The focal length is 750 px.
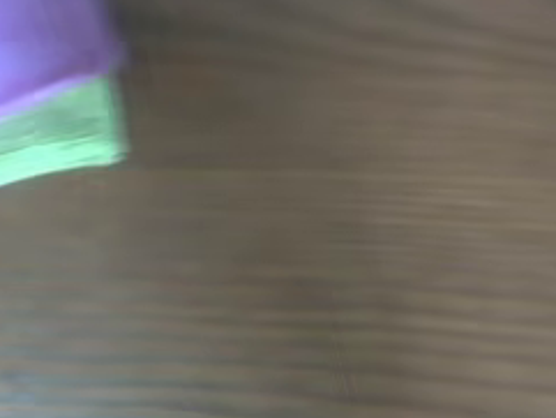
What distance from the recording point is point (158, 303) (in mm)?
361

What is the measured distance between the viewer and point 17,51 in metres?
0.289

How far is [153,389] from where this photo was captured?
14.00 inches

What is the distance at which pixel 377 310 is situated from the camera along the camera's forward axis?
389 millimetres

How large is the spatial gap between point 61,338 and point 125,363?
33 millimetres

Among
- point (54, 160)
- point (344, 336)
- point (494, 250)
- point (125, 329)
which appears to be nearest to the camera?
point (54, 160)

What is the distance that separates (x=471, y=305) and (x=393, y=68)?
131 mm

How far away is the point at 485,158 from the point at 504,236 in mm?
43

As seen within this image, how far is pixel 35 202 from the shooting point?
1.152 ft

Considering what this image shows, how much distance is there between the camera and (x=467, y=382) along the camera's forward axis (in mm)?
397

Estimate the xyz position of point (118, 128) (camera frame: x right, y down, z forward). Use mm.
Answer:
(-79, -40, 365)

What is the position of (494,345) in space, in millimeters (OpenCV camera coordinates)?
(111, 71, 403)

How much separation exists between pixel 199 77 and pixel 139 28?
0.126 ft

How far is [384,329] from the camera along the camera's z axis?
38.9 cm

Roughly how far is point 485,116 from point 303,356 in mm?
161

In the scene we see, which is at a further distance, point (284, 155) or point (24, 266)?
point (284, 155)

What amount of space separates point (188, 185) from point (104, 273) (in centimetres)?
6.0

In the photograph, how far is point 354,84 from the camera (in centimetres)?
40.0

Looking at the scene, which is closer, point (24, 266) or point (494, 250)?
point (24, 266)

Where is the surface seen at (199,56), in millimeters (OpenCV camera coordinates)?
(-41, -77, 380)

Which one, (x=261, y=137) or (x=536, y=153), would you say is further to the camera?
(x=536, y=153)

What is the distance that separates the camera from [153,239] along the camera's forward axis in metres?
0.364

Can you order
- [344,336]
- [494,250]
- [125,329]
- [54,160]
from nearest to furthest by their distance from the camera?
[54,160] < [125,329] < [344,336] < [494,250]
